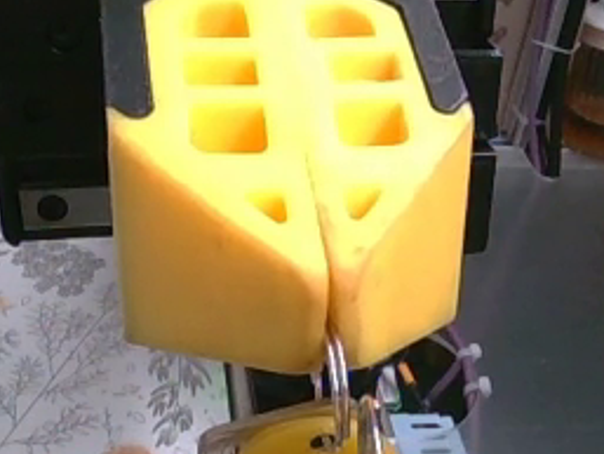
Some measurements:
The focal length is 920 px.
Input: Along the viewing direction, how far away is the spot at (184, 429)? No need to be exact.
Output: 52 cm
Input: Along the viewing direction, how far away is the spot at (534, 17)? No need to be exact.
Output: 78 cm
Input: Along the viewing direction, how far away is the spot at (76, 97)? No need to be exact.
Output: 17 cm
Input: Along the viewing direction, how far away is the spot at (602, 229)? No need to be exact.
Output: 74 cm
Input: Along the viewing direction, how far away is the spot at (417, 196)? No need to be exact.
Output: 11 cm
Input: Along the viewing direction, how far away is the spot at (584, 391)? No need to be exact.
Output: 58 cm
